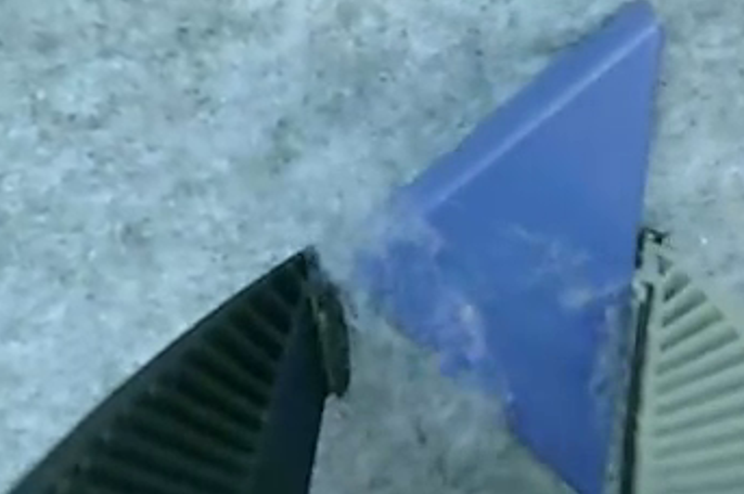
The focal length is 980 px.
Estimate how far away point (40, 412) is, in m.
0.133
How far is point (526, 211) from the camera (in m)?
0.109
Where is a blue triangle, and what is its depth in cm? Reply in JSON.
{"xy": [502, 258], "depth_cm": 11.2}
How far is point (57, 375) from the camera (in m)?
0.130
